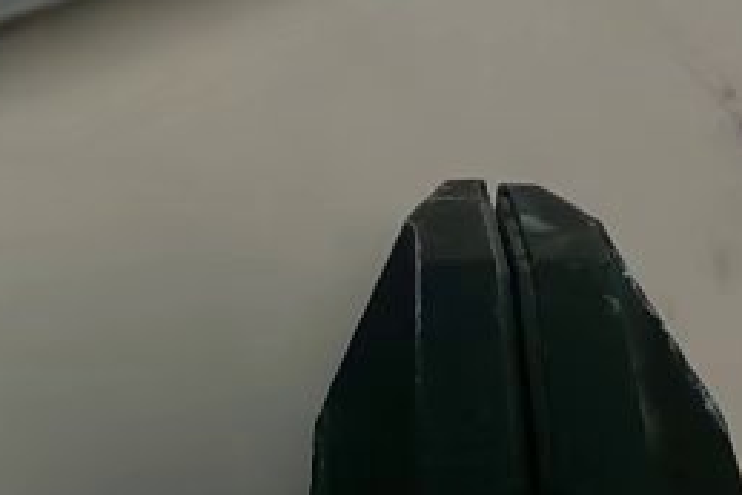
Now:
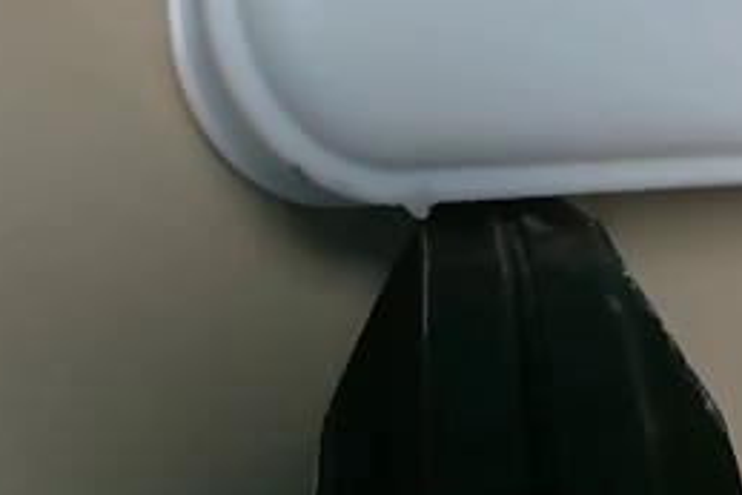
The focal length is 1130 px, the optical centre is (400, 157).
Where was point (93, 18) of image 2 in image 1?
out of view
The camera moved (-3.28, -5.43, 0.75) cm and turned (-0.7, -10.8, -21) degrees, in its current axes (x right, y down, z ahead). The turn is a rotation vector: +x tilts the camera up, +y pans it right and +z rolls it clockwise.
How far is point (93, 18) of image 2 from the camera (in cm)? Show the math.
In image 1: out of view, so can't triangulate
Depth: about 11.5 cm
